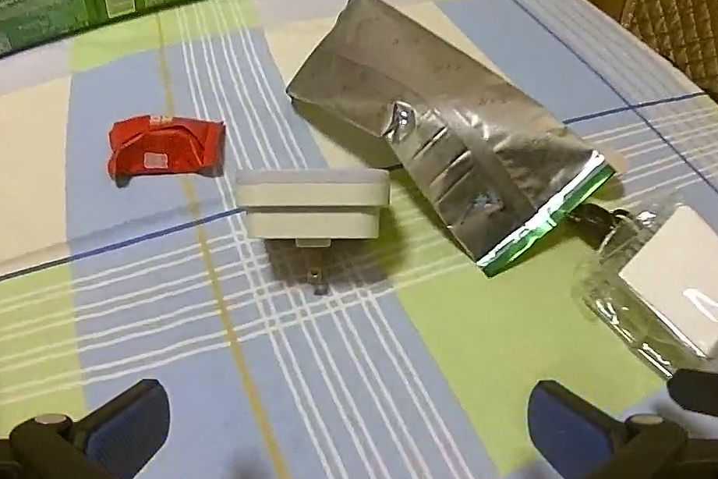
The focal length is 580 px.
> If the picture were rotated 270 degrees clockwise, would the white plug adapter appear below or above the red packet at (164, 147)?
above
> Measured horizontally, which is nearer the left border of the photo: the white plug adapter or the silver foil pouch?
the white plug adapter
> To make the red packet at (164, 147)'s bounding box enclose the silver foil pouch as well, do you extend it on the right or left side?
right
